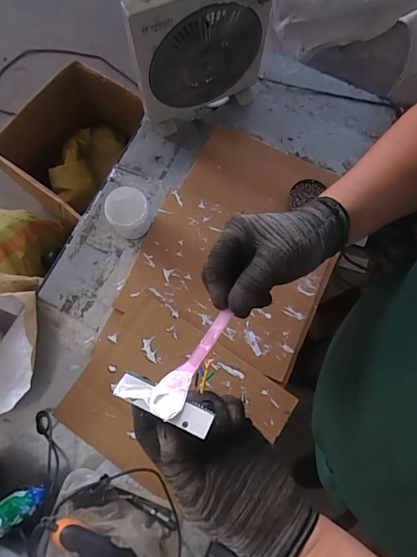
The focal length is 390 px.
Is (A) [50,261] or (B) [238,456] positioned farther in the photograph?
(A) [50,261]

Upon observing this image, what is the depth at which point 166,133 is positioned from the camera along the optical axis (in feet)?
3.277

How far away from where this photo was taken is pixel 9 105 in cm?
165.3

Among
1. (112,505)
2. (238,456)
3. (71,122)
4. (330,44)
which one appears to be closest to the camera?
(238,456)

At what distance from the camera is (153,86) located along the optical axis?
85.9 centimetres

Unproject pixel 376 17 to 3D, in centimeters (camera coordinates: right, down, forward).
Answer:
(47.5, -73.9, 107.9)

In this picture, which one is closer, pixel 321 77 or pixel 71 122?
pixel 321 77

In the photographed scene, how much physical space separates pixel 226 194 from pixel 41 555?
83.2 centimetres

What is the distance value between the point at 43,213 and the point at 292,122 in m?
1.107

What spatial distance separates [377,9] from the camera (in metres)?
1.062

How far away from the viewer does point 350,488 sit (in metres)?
0.379

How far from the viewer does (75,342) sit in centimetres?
90.1

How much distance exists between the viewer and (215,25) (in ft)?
2.553

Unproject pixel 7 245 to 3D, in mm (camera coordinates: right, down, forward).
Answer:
(-616, -101, 1181)

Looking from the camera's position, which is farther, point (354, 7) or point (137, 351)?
point (354, 7)

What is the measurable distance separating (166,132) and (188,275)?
1.263ft

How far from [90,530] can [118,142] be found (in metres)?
1.224

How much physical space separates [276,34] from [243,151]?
1.506 ft

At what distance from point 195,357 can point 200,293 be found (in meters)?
0.584

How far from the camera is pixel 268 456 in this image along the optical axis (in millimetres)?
345

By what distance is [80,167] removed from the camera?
130.9 centimetres

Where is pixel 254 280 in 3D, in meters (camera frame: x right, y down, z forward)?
(0.040, 0.002, 0.340)

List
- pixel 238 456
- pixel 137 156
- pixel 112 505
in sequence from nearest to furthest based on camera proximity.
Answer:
pixel 238 456, pixel 112 505, pixel 137 156
